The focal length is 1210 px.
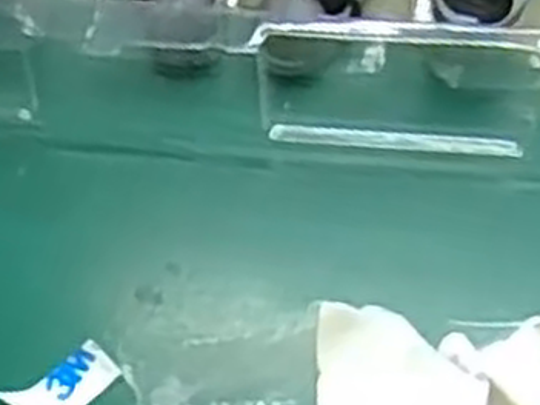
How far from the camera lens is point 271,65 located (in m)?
0.289

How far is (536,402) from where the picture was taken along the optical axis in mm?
225

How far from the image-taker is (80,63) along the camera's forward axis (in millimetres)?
305

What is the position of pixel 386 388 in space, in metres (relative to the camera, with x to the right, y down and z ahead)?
(0.021, 0.033, 0.214)

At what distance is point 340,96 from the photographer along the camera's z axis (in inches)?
11.69

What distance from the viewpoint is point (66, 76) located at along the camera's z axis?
0.304m

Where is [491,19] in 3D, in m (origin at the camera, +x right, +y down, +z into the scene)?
(0.051, -0.042, 0.275)

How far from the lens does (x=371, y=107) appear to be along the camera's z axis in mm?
296

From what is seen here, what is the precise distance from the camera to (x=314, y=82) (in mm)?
296

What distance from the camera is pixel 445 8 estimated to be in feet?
0.892

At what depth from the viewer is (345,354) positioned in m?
0.216

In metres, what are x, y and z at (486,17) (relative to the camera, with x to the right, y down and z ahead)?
(0.050, -0.042, 0.275)
